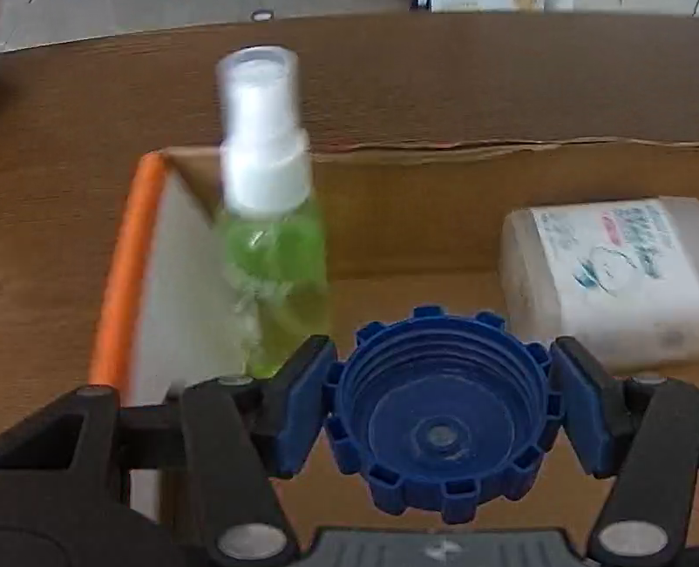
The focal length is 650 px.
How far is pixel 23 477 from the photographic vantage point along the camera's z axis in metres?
0.072

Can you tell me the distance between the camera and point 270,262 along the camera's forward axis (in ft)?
0.617

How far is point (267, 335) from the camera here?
218 millimetres

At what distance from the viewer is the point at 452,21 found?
16.43 inches

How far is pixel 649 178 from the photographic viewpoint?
24.4cm

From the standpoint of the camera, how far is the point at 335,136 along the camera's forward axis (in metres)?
0.338

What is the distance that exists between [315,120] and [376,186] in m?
0.122

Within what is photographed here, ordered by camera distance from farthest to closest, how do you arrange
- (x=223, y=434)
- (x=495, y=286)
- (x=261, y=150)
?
(x=495, y=286)
(x=261, y=150)
(x=223, y=434)

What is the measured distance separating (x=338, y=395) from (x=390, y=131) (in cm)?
23.3

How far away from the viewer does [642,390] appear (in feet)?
0.326

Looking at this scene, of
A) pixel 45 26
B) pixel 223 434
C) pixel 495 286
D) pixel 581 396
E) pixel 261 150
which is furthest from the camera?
pixel 45 26

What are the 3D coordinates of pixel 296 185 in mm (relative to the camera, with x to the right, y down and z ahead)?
(-14, -26, 173)

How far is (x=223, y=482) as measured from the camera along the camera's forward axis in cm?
7.8

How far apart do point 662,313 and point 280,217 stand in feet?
0.451

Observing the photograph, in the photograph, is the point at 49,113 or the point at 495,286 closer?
the point at 495,286

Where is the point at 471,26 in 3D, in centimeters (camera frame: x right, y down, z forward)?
(8.1, -17.5, 41.4)

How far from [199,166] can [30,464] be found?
0.156 m

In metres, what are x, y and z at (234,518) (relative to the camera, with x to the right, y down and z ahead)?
(-0.014, 0.027, 0.070)

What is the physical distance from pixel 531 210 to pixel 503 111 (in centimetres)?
13.1

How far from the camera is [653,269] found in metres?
0.219

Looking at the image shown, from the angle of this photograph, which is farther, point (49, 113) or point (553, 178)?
point (49, 113)

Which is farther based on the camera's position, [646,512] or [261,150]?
[261,150]

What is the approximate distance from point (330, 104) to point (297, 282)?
0.188 meters
